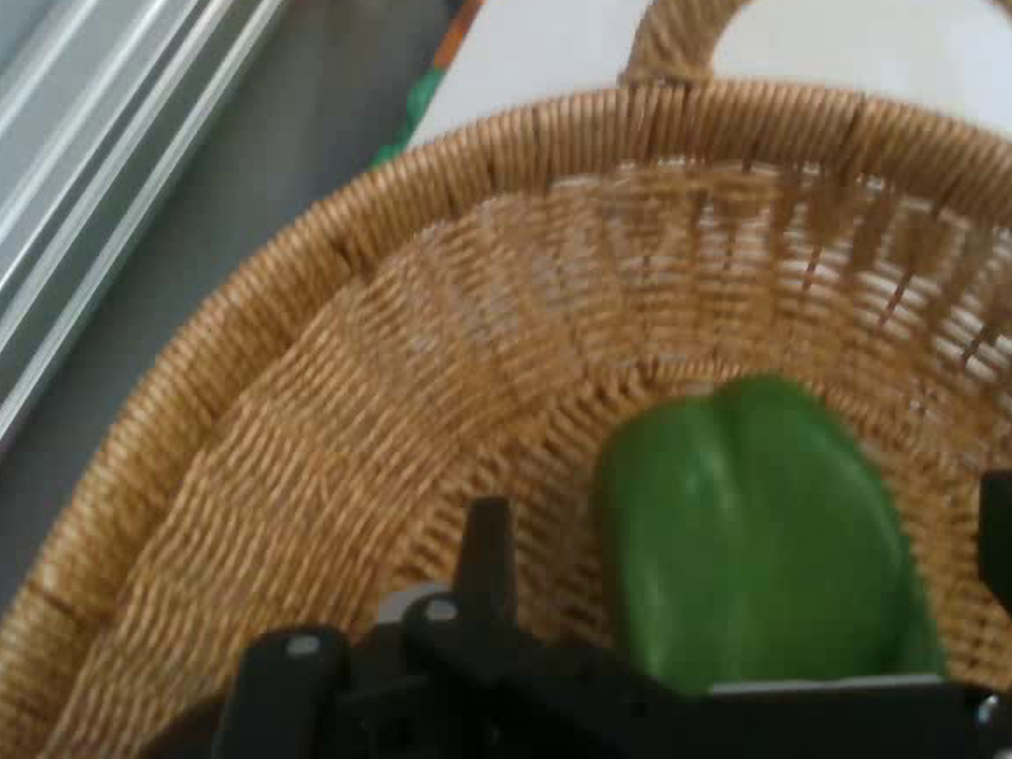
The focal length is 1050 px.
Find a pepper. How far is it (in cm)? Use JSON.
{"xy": [756, 533], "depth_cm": 21.3}
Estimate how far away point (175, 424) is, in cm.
23.5
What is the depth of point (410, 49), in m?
0.728
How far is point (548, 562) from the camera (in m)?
0.272
